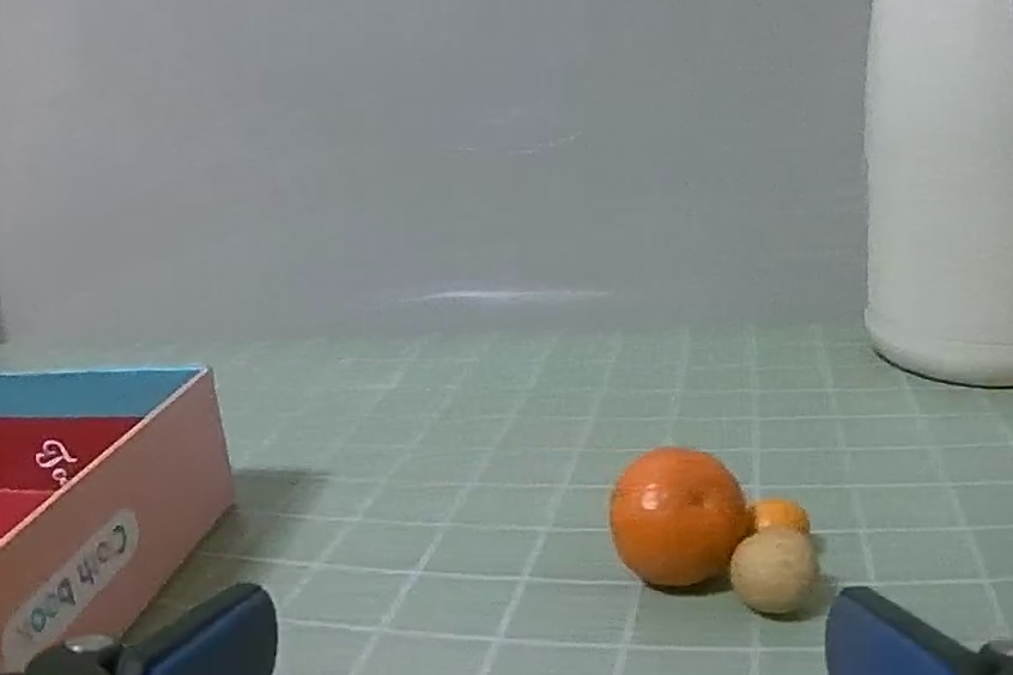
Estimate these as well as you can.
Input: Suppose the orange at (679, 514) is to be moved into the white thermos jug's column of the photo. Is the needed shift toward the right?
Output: Yes.
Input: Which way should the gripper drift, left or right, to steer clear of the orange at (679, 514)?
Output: Left.
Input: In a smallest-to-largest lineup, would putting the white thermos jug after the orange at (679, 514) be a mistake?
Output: No.
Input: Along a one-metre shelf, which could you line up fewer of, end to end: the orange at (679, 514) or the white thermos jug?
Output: The white thermos jug.
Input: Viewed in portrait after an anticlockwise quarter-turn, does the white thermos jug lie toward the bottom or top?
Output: Top.
